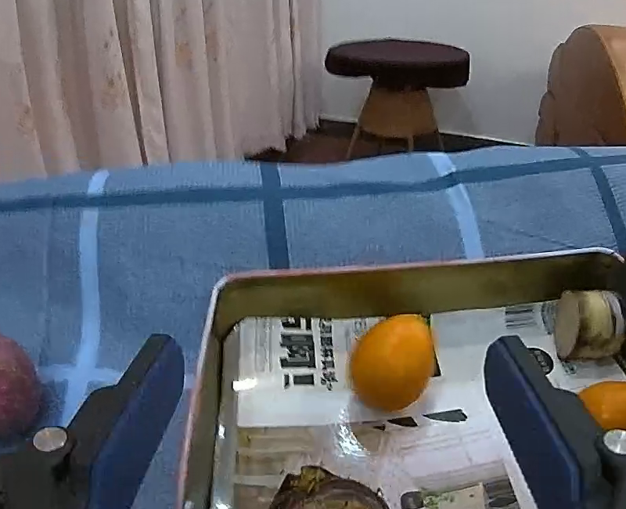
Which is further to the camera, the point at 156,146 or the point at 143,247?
the point at 156,146

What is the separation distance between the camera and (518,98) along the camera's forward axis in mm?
2218

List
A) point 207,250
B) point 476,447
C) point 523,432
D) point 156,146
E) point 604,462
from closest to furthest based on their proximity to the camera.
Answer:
point 604,462 < point 523,432 < point 476,447 < point 207,250 < point 156,146

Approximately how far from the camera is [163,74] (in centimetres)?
140.9

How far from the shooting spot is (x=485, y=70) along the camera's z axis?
2208 mm

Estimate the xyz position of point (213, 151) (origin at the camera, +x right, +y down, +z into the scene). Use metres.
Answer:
(-0.383, -0.388, 1.786)

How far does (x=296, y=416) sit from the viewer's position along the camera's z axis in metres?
0.201

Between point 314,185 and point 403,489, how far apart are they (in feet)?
0.556

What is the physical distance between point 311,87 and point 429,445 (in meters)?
2.415

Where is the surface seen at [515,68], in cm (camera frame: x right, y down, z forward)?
(101.8, -92.2, 214.1)

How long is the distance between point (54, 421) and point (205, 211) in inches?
5.39

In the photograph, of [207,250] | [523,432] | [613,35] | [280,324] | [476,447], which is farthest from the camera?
[613,35]

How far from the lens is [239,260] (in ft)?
0.824

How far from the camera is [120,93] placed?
120.5 centimetres

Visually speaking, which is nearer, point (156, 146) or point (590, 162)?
point (590, 162)

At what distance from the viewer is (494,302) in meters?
0.236

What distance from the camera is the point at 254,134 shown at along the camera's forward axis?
6.861ft

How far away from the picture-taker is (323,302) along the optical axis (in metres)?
0.227

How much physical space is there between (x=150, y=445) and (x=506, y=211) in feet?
0.769

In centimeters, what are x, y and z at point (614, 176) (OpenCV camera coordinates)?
(20.1, -4.8, 27.3)

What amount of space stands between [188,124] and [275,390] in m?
1.546

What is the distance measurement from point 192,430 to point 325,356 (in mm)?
94

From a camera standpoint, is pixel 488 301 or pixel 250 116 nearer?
pixel 488 301
